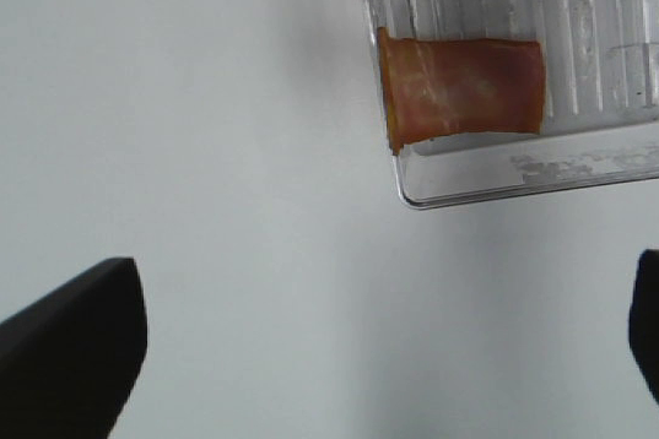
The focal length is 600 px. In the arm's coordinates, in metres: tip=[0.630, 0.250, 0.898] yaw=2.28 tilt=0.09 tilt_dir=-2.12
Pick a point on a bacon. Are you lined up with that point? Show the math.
Bacon: pixel (470, 85)
Going straight down, the gripper lands at: (391, 133)
Gap right in the picture ≈ 0.034 m
Gap up in the picture ≈ 0.013 m
Picture right, in the arm's axes = (cos(yaw), sin(yaw)) = (cos(2.28), sin(2.28)) = (-0.651, 0.759)
Picture up, in the arm's axes = (-sin(yaw), cos(yaw)) = (-0.759, -0.651)
Move = gap right × picture right + gap up × picture up = 0.034 × (-0.651, 0.759) + 0.013 × (-0.759, -0.651) = (-0.032, 0.017) m
Goal = tip + move = (0.630, 0.250) + (-0.032, 0.017) = (0.598, 0.267) m
Length of the move = √((-0.032)² + 0.017²) = 0.036 m
Lined up (within 0.02 m)? 0.036 ≥ 0.02, so no
